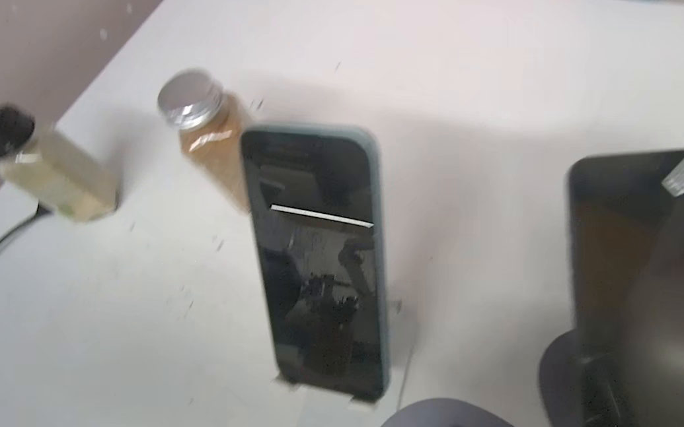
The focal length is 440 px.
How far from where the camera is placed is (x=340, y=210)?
21.9cm

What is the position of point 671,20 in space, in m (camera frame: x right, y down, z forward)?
(0.319, -0.178, 0.381)

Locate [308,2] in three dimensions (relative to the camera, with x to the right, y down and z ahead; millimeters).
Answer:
(-34, -236, 560)

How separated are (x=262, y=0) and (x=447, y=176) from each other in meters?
0.351

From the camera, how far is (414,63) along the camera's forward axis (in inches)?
18.09

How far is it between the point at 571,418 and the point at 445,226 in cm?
16.2

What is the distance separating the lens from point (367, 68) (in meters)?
0.476

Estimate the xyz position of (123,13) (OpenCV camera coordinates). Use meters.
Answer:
(-0.283, -0.252, 0.685)

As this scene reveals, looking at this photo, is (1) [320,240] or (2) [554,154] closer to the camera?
(1) [320,240]

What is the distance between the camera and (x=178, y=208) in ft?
1.513

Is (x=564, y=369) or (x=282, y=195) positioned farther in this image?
(x=564, y=369)

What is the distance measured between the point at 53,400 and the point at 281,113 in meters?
0.296

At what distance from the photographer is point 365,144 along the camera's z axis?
0.201 m

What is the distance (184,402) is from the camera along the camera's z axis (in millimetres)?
362

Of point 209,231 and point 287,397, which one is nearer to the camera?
point 287,397

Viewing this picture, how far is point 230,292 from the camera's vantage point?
15.57 inches

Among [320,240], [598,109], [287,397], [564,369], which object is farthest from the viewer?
[598,109]

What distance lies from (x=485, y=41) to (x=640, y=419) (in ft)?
1.188

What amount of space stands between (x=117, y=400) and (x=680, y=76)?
0.532 m

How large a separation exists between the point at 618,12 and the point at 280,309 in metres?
0.419

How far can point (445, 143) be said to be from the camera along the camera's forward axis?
39.8cm

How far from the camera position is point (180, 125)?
346 millimetres

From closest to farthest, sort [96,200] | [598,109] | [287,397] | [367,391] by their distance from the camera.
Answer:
[367,391]
[287,397]
[598,109]
[96,200]
